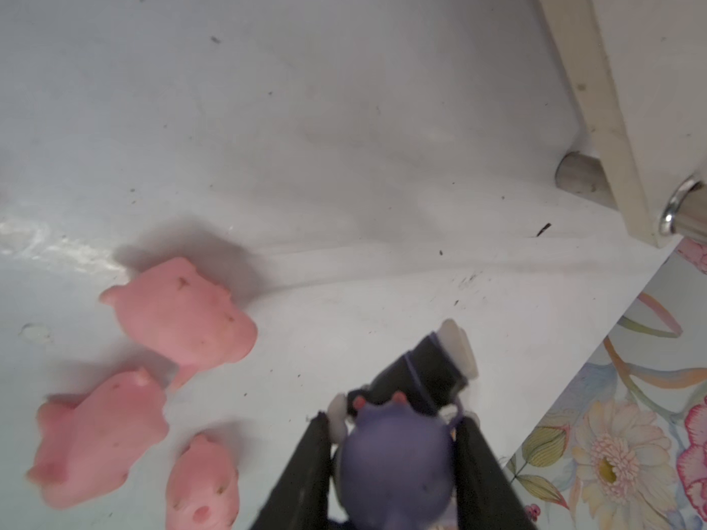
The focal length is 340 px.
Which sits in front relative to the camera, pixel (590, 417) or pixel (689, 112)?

pixel (689, 112)

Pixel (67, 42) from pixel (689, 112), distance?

8.6 in

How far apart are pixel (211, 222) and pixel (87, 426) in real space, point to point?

3.1 in

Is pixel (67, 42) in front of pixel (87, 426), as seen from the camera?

yes

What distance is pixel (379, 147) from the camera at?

5.9 in

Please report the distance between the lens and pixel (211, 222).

5.4 in

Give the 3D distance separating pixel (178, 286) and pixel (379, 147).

3.7 in

